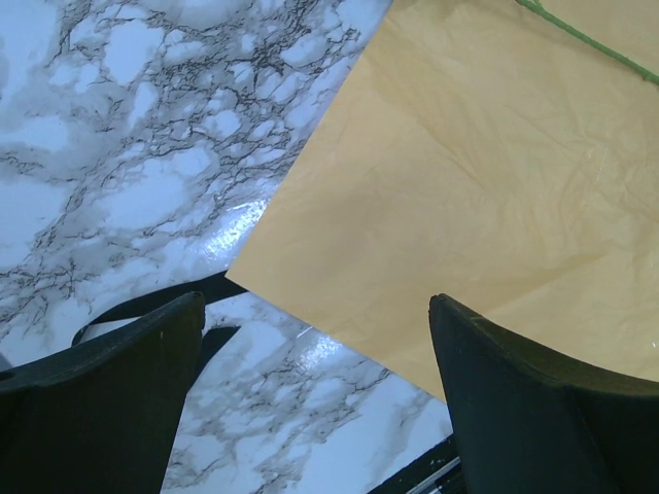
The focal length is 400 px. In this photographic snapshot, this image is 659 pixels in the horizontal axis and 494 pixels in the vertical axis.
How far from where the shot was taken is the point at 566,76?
35.0 centimetres

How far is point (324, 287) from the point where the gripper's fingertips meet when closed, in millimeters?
214

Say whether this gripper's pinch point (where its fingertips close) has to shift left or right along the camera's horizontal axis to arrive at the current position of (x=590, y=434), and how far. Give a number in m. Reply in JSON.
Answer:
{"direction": "right", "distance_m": 0.044}

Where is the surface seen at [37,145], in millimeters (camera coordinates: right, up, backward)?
(-254, 92, -344)

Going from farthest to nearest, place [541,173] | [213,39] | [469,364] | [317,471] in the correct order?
[317,471] → [541,173] → [213,39] → [469,364]

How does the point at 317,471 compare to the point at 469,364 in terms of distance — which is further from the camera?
the point at 317,471

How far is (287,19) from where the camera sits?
1.105ft

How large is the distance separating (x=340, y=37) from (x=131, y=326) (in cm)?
31.4

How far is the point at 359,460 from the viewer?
393 mm

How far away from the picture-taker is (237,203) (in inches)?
14.00

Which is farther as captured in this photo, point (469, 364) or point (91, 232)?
point (91, 232)

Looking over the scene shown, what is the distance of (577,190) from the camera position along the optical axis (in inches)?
14.27

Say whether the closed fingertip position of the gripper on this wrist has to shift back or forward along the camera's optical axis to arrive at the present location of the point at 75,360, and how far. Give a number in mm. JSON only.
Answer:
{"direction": "back", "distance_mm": 64}

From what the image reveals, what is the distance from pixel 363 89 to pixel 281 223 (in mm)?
136

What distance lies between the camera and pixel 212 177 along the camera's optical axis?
0.352m

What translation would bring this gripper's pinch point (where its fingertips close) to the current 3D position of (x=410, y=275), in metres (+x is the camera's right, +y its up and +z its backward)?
(0.077, -0.002, -0.216)

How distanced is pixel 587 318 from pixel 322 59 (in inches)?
13.32

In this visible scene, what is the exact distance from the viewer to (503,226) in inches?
14.32

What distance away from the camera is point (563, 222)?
0.366 metres

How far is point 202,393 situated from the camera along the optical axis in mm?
378

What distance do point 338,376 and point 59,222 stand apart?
0.941 feet

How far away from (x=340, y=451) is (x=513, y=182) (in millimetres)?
301

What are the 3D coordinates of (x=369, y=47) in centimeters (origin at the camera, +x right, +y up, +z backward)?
(3.1, 17.3, -34.1)

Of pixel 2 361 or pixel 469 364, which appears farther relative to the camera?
pixel 2 361

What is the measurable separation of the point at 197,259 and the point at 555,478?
334mm

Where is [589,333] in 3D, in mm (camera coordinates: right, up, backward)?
(243, -77, -377)

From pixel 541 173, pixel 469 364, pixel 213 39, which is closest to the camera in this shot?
pixel 469 364
